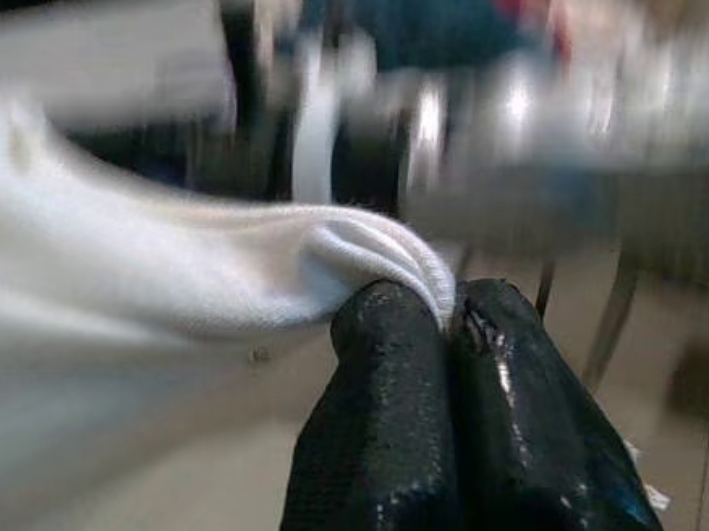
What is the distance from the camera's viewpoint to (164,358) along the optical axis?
0.105 meters

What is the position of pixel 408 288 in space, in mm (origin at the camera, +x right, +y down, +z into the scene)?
(7, 3, 86)

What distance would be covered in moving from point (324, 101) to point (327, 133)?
0.036 feet

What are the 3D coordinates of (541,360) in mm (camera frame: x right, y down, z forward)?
(20, 10, 70)

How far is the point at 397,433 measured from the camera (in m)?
0.061

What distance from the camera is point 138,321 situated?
0.103 m

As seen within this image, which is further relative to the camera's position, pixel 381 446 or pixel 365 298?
pixel 365 298

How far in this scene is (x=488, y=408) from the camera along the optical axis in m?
0.065

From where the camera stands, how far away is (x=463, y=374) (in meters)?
0.072

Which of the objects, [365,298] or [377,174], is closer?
[365,298]

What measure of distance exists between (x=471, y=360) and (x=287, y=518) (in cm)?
2.6

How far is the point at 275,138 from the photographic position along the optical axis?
0.697 ft

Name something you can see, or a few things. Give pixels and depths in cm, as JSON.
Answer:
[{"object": "white shirt hem", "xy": [347, 256], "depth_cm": 9.3}]

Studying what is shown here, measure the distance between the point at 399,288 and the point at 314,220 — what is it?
0.058ft

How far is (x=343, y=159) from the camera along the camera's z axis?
22.0 centimetres

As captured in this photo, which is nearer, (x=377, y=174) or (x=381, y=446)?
(x=381, y=446)

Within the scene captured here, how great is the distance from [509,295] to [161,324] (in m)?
0.053

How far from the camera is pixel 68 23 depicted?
0.897 metres
